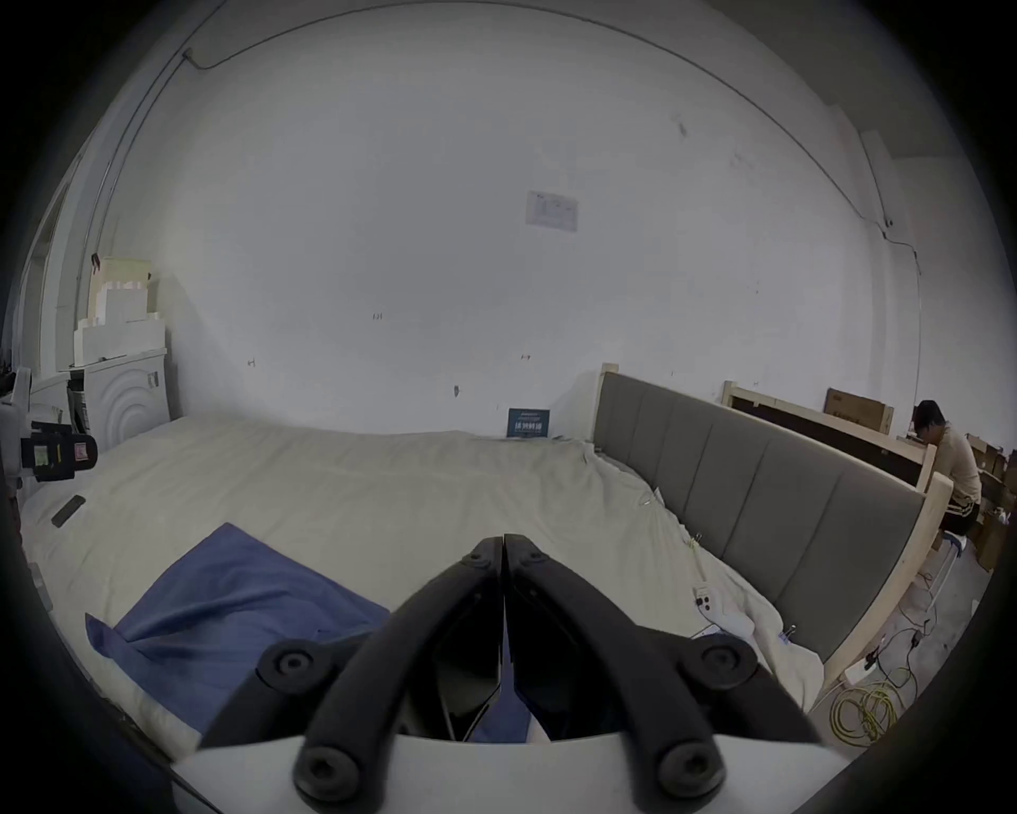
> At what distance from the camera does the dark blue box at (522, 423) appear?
128.3 centimetres
